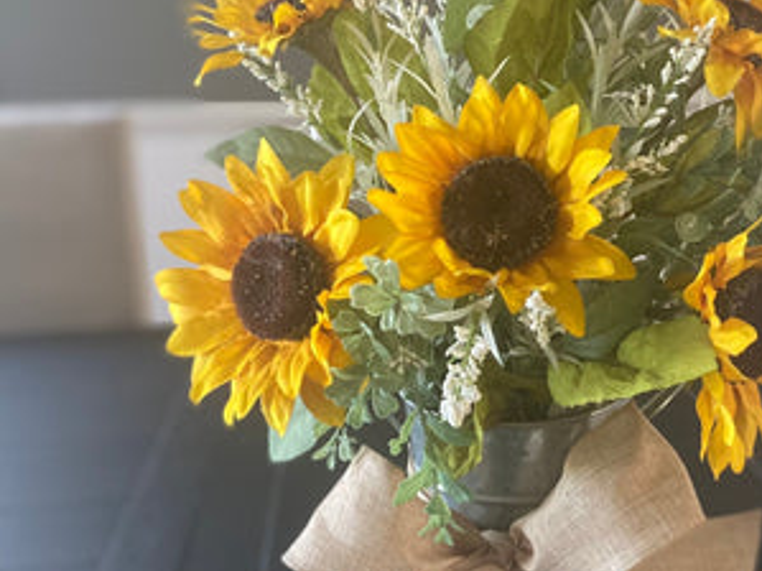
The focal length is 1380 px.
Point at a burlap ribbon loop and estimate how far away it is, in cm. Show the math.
Location: (554, 549)
Edge pixels: (294, 569), (758, 539)
Span in pixels = √((758 - 294)² + (569 - 539)²) = 465 px
Actual span ≈ 23.6 cm
Depth = focal length × actual span / span in pixels = 1380 × 23.6 / 465 = 70.0 cm
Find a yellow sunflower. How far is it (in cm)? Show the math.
Location: (266, 284)
Edge pixels: (240, 419), (266, 141)
Span in pixels = √((266 - 240)² + (419 - 141)²) = 279 px
Actual span ≈ 12.8 cm
Depth = focal length × actual span / span in pixels = 1380 × 12.8 / 279 = 63.3 cm
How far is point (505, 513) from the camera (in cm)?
72.9
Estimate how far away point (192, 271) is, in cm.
64.7
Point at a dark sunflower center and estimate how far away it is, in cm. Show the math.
Location: (498, 212)
Edge pixels: (447, 238), (546, 187)
Span in pixels = √((546 - 447)² + (238 - 187)²) = 111 px
Actual span ≈ 4.9 cm
Depth = focal length × actual span / span in pixels = 1380 × 4.9 / 111 = 60.9 cm
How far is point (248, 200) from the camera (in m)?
0.640
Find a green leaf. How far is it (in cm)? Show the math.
Location: (638, 365)
Edge pixels: (551, 393), (709, 340)
Span in pixels = √((709 - 551)² + (393 - 340)²) = 167 px
Actual span ≈ 7.7 cm
Depth = focal length × actual span / span in pixels = 1380 × 7.7 / 167 = 63.6 cm
